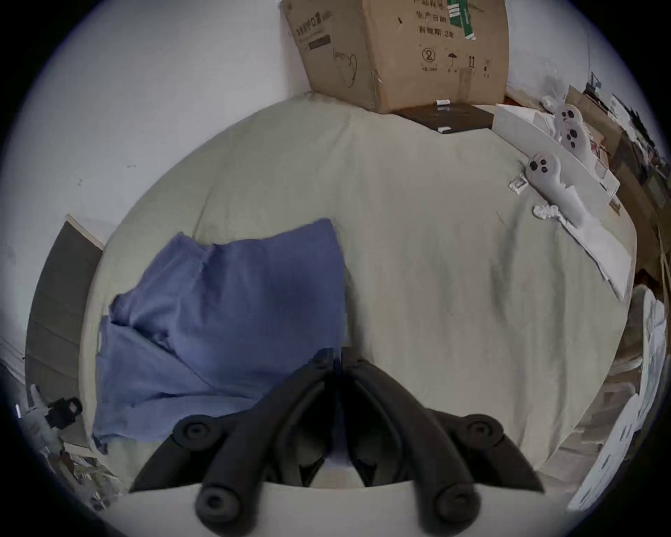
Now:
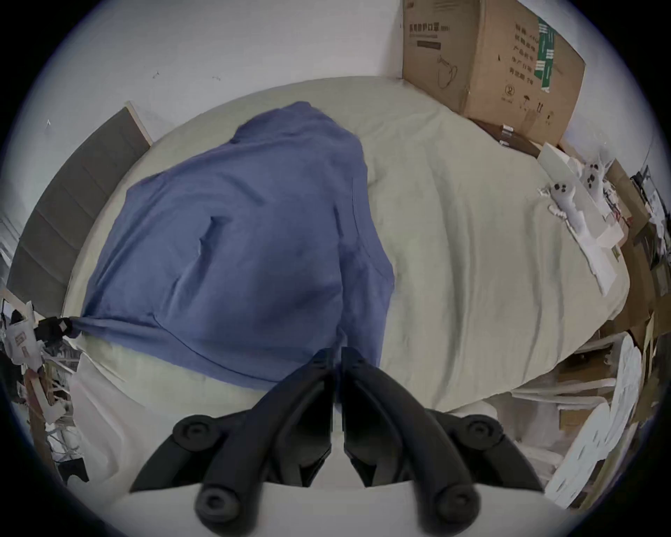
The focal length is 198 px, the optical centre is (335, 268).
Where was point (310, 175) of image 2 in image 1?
[187, 332]
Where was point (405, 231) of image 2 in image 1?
hidden
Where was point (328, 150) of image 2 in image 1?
[199, 279]
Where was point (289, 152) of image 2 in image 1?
[168, 294]
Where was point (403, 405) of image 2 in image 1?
on the gripper
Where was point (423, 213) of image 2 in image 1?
hidden
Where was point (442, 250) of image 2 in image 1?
hidden
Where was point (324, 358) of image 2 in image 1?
on the gripper
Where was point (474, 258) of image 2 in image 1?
hidden
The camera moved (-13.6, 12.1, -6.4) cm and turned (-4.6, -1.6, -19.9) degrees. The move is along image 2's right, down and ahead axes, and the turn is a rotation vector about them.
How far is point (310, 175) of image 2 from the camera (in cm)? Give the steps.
In image 1: (187, 332)
Lens distortion: too large to triangulate
Depth by eye ~ 24.4 cm
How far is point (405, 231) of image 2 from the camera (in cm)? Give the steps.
In image 1: hidden, so can't triangulate
Depth by eye ~ 20.3 cm
